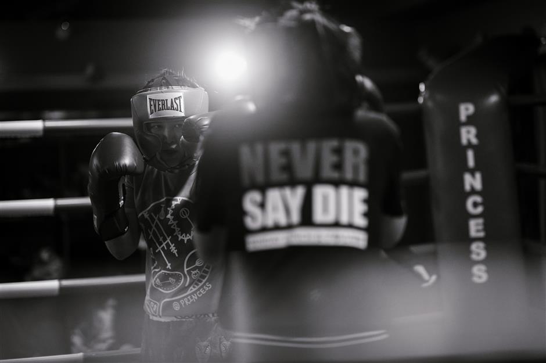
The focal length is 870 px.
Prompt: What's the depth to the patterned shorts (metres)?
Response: 2.39 m

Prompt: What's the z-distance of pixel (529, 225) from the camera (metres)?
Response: 3.03 m

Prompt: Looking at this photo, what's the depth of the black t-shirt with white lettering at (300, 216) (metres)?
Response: 2.06 m

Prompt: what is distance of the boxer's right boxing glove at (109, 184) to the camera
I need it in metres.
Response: 2.33 m

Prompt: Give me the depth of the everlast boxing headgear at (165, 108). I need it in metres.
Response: 2.36 m

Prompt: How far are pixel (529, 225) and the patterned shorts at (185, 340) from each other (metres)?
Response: 1.34 m

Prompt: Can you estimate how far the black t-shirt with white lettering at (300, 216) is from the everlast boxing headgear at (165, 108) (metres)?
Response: 0.55 m

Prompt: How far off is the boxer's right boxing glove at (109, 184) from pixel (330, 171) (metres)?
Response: 0.64 m

